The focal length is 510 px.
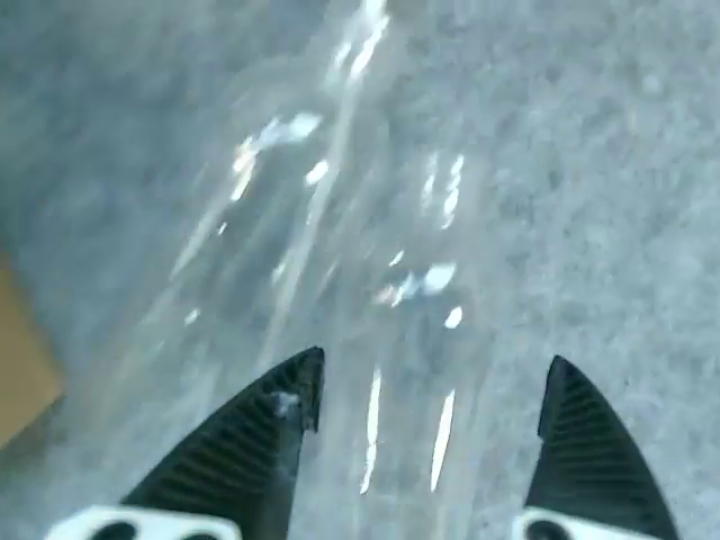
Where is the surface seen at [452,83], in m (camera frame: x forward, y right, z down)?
(0.128, 0.020, -0.047)

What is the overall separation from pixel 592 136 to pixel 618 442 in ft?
0.255

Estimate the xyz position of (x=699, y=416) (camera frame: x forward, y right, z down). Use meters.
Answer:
(0.153, 0.098, 0.044)

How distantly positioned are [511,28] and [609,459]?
0.325ft

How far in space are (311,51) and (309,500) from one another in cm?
13.6

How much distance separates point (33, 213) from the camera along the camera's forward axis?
0.142 meters

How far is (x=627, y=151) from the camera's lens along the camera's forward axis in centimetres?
13.2

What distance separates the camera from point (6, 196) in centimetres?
14.1

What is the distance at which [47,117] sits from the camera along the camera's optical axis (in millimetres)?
134

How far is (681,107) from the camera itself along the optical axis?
0.128 m

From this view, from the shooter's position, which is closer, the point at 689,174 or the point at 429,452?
the point at 689,174

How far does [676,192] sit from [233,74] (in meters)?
0.120

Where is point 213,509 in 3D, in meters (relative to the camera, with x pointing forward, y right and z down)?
(0.080, -0.025, 0.037)

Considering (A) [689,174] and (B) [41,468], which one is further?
(B) [41,468]

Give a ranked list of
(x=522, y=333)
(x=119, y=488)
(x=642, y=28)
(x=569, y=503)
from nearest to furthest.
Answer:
(x=569, y=503) < (x=642, y=28) < (x=522, y=333) < (x=119, y=488)

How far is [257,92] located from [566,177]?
8.4 centimetres

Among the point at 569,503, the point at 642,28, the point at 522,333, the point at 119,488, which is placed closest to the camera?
the point at 569,503

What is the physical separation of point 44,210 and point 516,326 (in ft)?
0.449

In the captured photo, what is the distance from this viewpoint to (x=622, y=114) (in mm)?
129

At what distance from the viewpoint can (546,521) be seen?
0.074 m

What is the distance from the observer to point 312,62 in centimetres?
12.8

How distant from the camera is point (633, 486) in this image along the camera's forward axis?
0.081 meters

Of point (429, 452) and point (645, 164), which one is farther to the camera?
point (429, 452)
